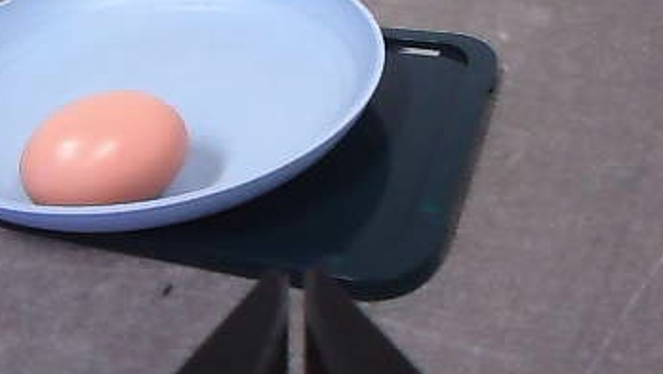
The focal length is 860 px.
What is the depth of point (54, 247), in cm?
31.2
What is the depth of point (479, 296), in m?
0.28
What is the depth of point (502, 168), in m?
0.33
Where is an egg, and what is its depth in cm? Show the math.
Position in the image: (105, 147)
Endpoints: (25, 147), (187, 147)
Span in pixels = 187 - 25 = 162 px
True span ≈ 5.5 cm
Distance = focal length * true span / span in pixels = 860 * 5.5 / 162 = 29.2 cm
